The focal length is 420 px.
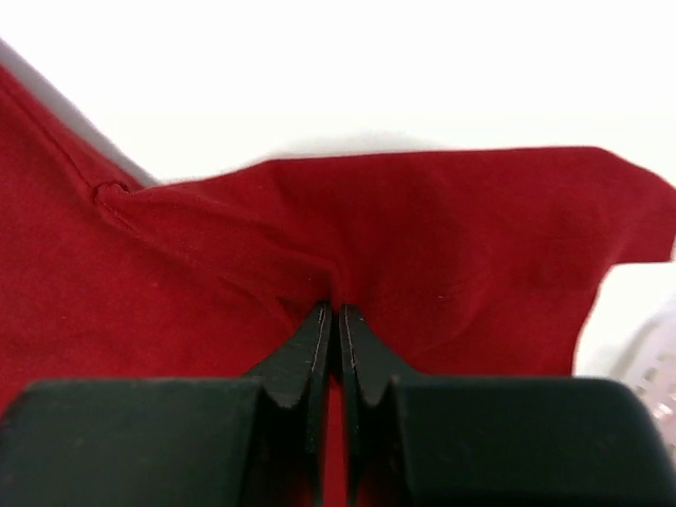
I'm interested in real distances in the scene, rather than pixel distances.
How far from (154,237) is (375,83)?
90 millimetres

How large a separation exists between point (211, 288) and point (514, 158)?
0.396 ft

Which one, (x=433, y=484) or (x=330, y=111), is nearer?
(x=433, y=484)

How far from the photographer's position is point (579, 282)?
0.568 ft

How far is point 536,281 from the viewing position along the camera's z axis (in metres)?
0.172

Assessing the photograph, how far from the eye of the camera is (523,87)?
0.151 metres

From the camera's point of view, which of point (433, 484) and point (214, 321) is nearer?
point (433, 484)

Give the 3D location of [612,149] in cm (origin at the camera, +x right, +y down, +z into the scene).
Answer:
(11.3, -4.2, 16.7)

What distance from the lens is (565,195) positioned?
0.515 feet

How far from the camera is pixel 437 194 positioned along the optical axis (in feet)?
0.487

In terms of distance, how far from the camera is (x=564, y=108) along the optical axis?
0.516ft

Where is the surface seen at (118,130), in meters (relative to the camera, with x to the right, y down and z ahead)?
(-0.067, -0.038, 0.129)

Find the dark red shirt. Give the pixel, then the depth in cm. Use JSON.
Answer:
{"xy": [444, 255], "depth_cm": 15.5}

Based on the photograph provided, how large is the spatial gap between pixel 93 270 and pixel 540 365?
0.186 m

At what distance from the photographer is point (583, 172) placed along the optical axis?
15.7cm

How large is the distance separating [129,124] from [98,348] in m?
0.081

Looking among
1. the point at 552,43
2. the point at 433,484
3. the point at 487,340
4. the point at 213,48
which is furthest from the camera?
the point at 487,340

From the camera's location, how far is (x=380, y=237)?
15.1 cm
